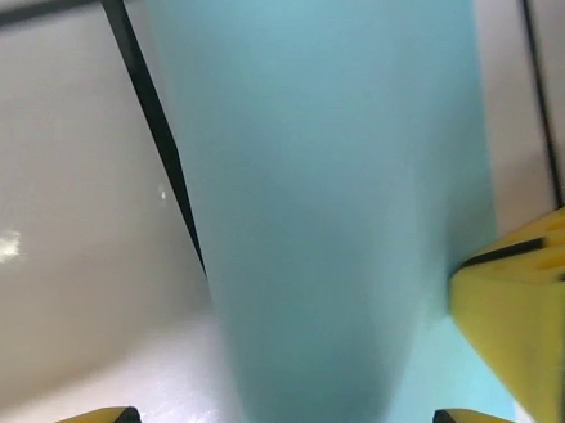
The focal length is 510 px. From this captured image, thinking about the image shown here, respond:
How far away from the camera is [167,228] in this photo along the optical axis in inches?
4.29

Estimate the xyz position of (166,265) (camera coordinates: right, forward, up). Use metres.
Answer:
(-0.025, 0.110, -0.012)

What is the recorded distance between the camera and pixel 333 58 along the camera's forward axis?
11.7 cm

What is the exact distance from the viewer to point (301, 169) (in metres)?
0.12

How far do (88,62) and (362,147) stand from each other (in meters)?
0.06

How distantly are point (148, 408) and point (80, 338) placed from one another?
0.02 metres

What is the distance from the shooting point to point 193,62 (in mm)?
107

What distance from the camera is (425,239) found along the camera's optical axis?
0.433 feet

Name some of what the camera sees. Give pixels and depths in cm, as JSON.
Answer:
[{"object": "paper", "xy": [314, 230], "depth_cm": 11.8}]

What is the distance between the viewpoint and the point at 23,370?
10.1 centimetres

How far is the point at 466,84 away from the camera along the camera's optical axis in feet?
0.43

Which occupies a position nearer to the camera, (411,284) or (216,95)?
(216,95)

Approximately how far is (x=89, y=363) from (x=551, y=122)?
0.442 feet

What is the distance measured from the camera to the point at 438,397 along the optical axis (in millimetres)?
139

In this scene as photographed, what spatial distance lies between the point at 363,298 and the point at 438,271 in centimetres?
2.4

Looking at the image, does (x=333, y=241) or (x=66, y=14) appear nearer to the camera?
(x=66, y=14)

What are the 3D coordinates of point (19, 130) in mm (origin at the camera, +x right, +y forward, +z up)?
(-50, 97, 15)
